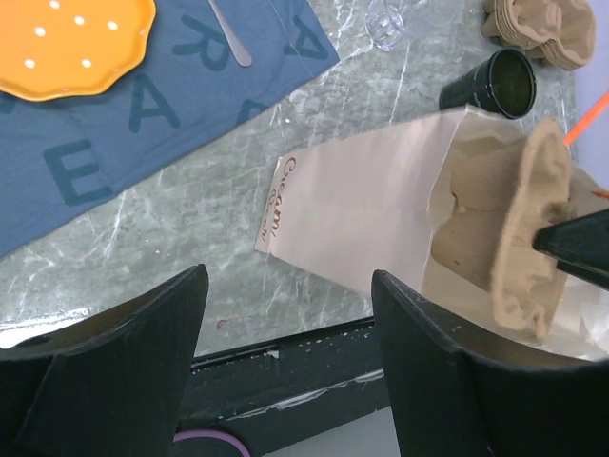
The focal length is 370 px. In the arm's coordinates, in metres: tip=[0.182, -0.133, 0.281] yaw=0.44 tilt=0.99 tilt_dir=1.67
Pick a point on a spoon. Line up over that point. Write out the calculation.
Spoon: pixel (242, 56)
Spot straight below the gripper: (182, 252)
Offset right in the picture ≈ 0.057 m
Offset up in the picture ≈ 0.218 m
Picture right, in the arm's axes = (cos(yaw), sin(yaw)) = (cos(0.44), sin(0.44)) = (0.905, 0.426)
Picture up, in the arm's axes = (-sin(yaw), cos(yaw)) = (-0.426, 0.905)
Move = offset right * picture right + offset up * picture up = 0.057 * (0.905, 0.426) + 0.218 * (-0.426, 0.905) = (-0.041, 0.222) m
New position = tip + move = (0.182, -0.133) + (-0.041, 0.222) = (0.141, 0.089) m
Length of the move = sqrt((-0.041)^2 + 0.222^2) = 0.226 m
Lined up before moving (within 0.02 m)? 0.226 >= 0.02, so no
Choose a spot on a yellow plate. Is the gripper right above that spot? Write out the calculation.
Yellow plate: pixel (67, 48)
Spot straight below the gripper: (182, 252)
Offset right in the picture ≈ -0.109 m
Offset up in the picture ≈ 0.187 m
Picture right, in the arm's axes = (cos(yaw), sin(yaw)) = (cos(0.44), sin(0.44)) = (0.905, 0.426)
Picture up, in the arm's axes = (-sin(yaw), cos(yaw)) = (-0.426, 0.905)
Move = offset right * picture right + offset up * picture up = -0.109 * (0.905, 0.426) + 0.187 * (-0.426, 0.905) = (-0.178, 0.123) m
New position = tip + move = (0.182, -0.133) + (-0.178, 0.123) = (0.004, -0.010) m
Length of the move = sqrt((-0.178)^2 + 0.123^2) = 0.216 m
Lined up (within 0.02 m)? 0.216 >= 0.02, so no
